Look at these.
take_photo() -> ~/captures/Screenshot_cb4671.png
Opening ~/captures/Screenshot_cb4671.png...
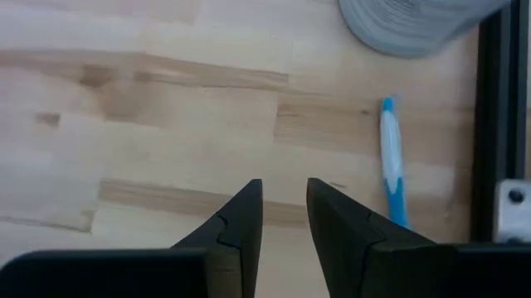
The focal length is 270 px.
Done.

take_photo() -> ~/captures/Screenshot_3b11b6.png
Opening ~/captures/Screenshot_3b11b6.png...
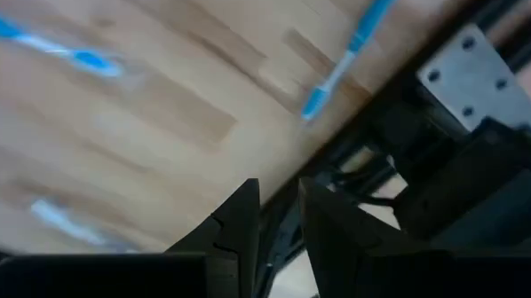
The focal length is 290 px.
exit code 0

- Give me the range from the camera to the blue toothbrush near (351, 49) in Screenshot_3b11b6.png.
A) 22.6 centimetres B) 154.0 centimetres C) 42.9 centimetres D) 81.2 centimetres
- A) 22.6 centimetres
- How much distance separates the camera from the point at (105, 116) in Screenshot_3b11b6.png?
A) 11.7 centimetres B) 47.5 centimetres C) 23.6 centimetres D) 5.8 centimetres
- C) 23.6 centimetres
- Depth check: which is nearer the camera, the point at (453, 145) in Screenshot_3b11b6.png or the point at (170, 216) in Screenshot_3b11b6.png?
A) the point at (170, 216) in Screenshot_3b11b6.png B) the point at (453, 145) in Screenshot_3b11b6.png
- B) the point at (453, 145) in Screenshot_3b11b6.png
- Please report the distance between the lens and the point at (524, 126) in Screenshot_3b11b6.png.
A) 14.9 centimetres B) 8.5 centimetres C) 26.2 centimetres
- C) 26.2 centimetres
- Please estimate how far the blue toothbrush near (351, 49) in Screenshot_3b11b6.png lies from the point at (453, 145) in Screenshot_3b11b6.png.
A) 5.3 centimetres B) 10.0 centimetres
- B) 10.0 centimetres
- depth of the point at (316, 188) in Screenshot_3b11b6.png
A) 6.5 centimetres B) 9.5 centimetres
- B) 9.5 centimetres
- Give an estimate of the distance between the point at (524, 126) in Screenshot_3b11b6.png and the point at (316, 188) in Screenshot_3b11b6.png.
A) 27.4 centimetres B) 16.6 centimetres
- A) 27.4 centimetres
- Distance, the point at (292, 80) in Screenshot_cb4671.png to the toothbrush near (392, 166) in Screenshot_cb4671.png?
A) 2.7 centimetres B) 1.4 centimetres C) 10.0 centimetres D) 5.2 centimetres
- C) 10.0 centimetres
